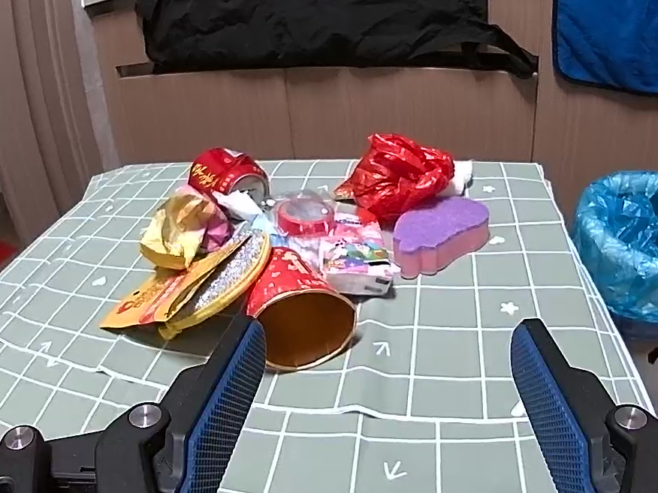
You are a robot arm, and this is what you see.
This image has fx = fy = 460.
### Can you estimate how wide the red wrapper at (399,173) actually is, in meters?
0.076 meters

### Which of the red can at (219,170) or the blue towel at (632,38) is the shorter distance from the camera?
the red can

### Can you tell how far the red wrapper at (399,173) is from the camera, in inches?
17.2 inches

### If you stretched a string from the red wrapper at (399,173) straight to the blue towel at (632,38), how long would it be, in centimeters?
46.3 centimeters

